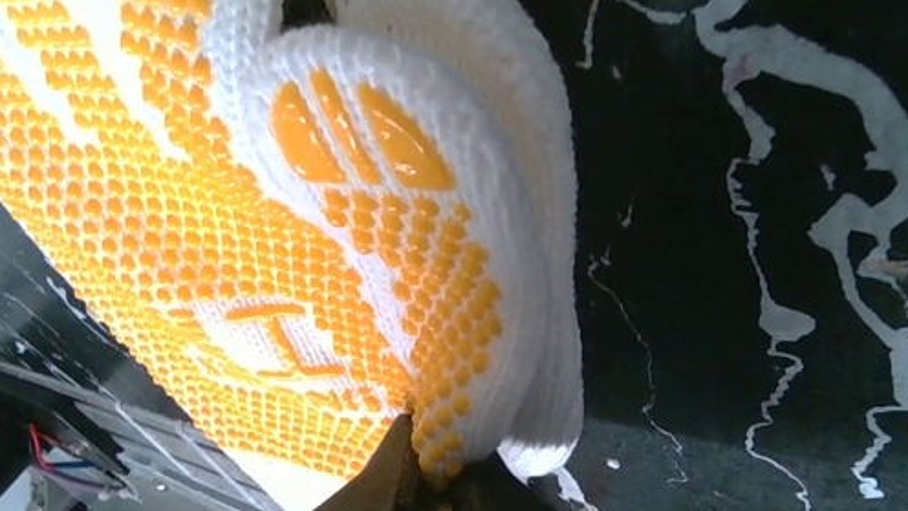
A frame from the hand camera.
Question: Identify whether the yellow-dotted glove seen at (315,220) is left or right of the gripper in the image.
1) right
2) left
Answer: 2

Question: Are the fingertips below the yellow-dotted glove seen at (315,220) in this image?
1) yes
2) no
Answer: 1

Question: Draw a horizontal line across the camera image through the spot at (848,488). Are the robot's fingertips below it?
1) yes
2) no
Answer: 2

